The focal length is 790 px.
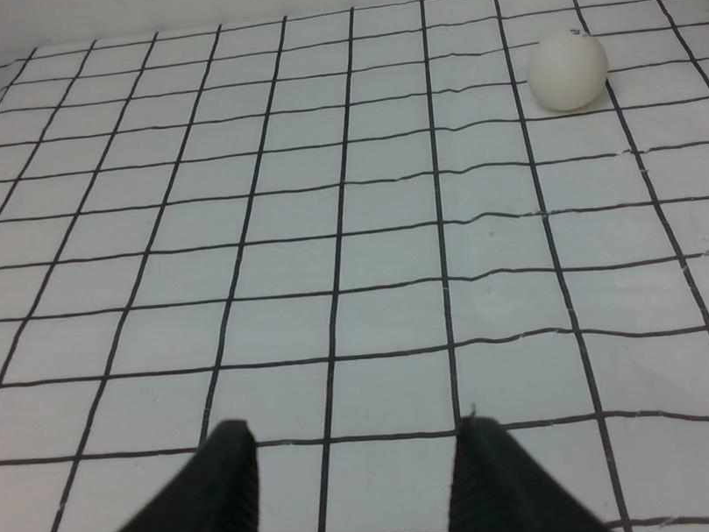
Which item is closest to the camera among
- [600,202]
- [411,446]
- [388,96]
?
[411,446]

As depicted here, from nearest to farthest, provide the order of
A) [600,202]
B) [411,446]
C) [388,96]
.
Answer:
[411,446], [600,202], [388,96]

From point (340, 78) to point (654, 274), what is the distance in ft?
0.764

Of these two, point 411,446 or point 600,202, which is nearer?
point 411,446

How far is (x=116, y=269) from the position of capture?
351mm

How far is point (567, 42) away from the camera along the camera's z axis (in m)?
0.407

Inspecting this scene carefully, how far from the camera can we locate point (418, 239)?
0.340 meters

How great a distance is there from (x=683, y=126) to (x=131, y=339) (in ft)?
0.923

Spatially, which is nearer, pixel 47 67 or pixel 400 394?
pixel 400 394

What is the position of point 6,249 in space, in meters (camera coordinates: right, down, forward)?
(-0.164, -0.008, 0.370)

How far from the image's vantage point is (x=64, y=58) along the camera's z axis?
528 millimetres

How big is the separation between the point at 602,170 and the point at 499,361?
0.444ft

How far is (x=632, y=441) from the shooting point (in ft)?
0.824

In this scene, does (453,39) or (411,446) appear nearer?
(411,446)

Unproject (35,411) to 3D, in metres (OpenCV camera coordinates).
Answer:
(-0.118, 0.054, 0.291)

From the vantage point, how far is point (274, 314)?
1.046 feet

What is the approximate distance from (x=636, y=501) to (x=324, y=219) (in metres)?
0.186

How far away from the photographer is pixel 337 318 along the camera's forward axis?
31.0cm

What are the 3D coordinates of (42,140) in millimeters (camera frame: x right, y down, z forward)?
(-176, -71, 446)

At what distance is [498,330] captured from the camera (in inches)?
11.56

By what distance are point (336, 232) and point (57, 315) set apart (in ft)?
0.409

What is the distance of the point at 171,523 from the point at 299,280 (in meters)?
0.251

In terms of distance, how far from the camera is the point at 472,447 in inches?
4.12
